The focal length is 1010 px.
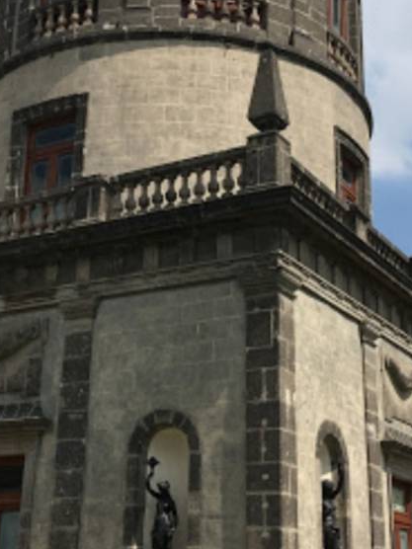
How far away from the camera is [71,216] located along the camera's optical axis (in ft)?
59.0

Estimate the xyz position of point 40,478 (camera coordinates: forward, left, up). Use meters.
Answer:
(17.03, 2.77, -3.39)

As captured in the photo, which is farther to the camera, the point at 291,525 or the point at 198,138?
the point at 198,138

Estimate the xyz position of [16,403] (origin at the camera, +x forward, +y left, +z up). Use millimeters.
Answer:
(17647, 3302, -2233)

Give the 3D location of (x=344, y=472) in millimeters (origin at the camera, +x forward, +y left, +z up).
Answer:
(16836, -2262, -3230)

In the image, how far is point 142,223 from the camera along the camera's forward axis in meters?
16.7

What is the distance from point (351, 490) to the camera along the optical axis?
1715 centimetres

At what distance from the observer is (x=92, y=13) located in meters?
21.0

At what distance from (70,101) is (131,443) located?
772 cm

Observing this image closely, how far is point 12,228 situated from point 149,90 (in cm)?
398

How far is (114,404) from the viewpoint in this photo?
54.4 feet

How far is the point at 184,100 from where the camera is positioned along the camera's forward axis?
788 inches

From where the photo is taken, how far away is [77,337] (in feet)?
56.6

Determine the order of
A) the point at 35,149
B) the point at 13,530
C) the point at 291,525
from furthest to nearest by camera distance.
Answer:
the point at 35,149 → the point at 13,530 → the point at 291,525

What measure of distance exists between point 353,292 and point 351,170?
17.9 feet

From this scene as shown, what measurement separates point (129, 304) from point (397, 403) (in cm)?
615

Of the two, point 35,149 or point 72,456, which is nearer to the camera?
point 72,456

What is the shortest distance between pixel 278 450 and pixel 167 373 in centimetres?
240

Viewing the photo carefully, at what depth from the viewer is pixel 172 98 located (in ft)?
65.6

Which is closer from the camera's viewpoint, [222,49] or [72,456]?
[72,456]

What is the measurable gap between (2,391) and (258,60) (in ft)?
27.0

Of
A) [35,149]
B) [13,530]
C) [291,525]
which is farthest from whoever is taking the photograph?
[35,149]

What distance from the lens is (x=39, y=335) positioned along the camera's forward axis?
1776cm
